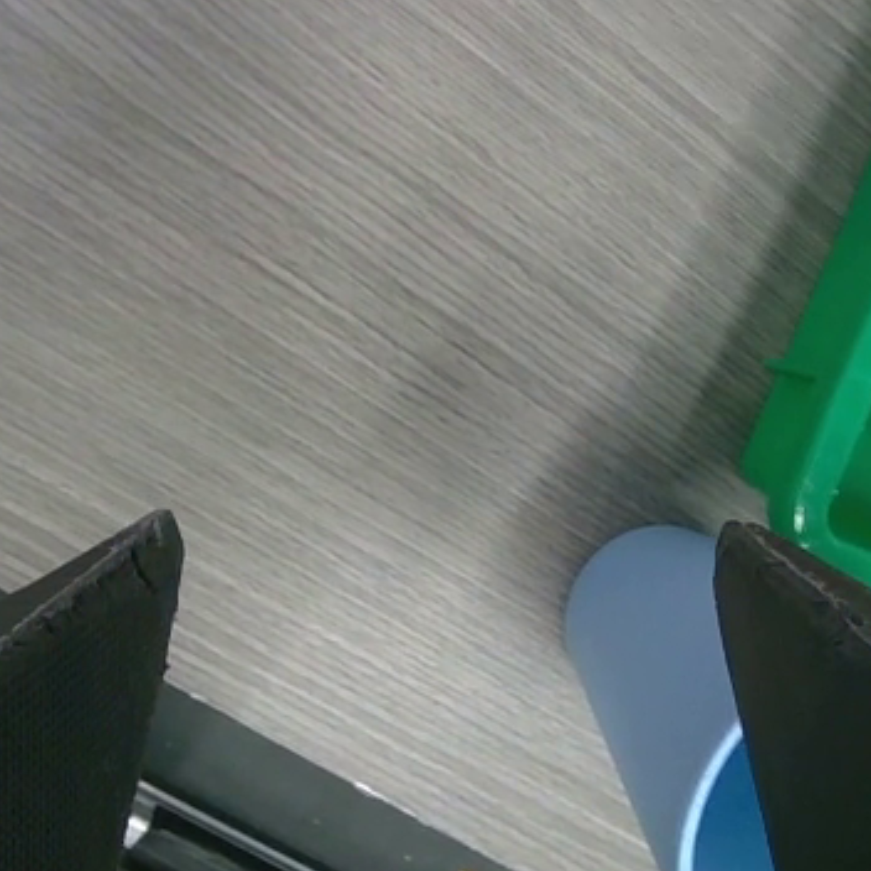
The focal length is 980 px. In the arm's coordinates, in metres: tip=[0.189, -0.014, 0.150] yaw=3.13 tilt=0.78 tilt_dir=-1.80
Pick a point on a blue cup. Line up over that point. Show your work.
Blue cup: at (644, 642)
Where the gripper would land: (364, 430)
Offset right in the picture: about 0.059 m
Offset up in the picture: about -0.043 m
Picture right, in the arm's axes = (cos(yaw), sin(yaw)) = (cos(3.13), sin(3.13)) = (-1.000, 0.012)
Picture up, in the arm's axes = (-sin(yaw), cos(yaw)) = (-0.012, -1.000)
Move = offset right * picture right + offset up * picture up = 0.059 * (-1.000, 0.012) + (-0.043) * (-0.012, -1.000) = (-0.058, 0.044) m
Goal = tip + move = (0.189, -0.014) + (-0.058, 0.044) = (0.131, 0.030) m
Distance to move = sqrt((-0.058)^2 + 0.044^2) = 0.073 m
Lined up to begin with (within 0.02 m)? 0.073 >= 0.02, so no
